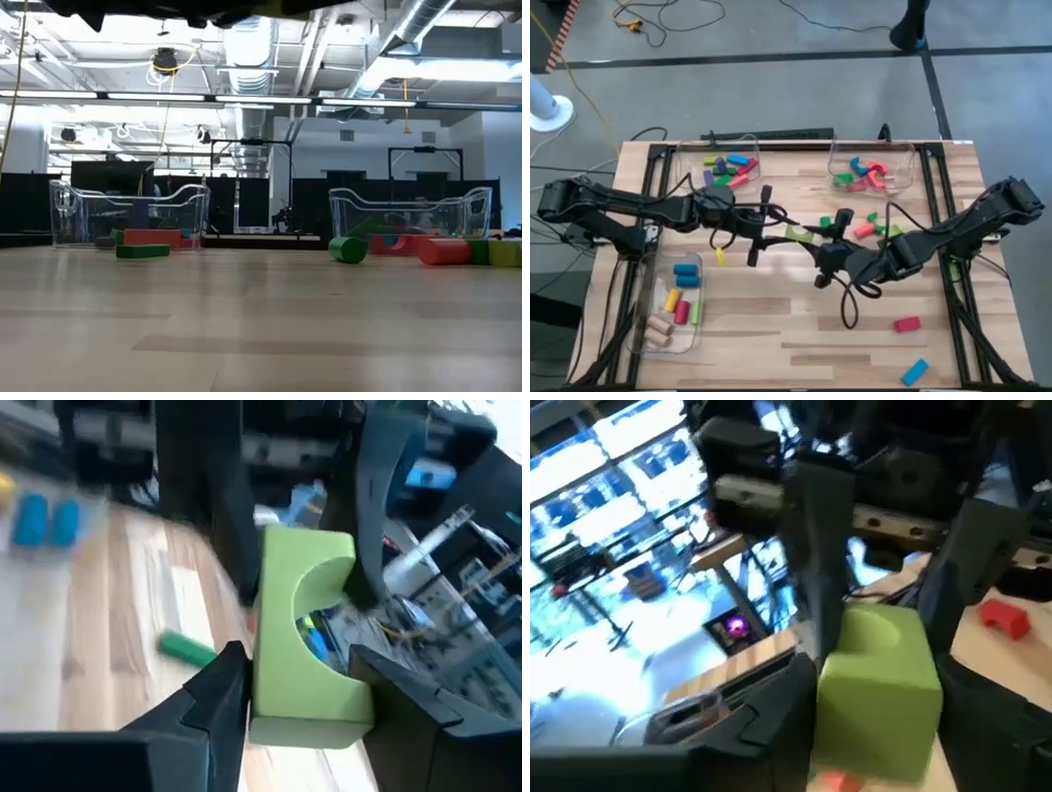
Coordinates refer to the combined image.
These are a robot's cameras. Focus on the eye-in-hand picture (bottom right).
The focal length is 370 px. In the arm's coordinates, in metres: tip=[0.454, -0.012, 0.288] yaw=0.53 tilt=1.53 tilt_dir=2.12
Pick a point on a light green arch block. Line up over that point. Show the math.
Light green arch block: pixel (882, 685)
Spot straight below the gripper: (872, 674)
Offset right in the image: about 0.004 m
Offset up in the image: about -0.020 m
Image right, in the arm's axes = (cos(yaw), sin(yaw)) = (cos(0.53), sin(0.53)) = (0.863, 0.506)
Image up, in the arm's axes = (-sin(yaw), cos(yaw)) = (-0.506, 0.863)
Move = offset right * image right + offset up * image up = 0.004 * (0.863, 0.506) + (-0.020) * (-0.506, 0.863) = (0.014, -0.015) m
New position = tip + move = (0.454, -0.012) + (0.014, -0.015) = (0.468, -0.027) m
Length of the move = sqrt(0.014^2 + (-0.015)^2) = 0.021 m
Lined up before the move (within 0.02 m)? 0.021 >= 0.02, so no
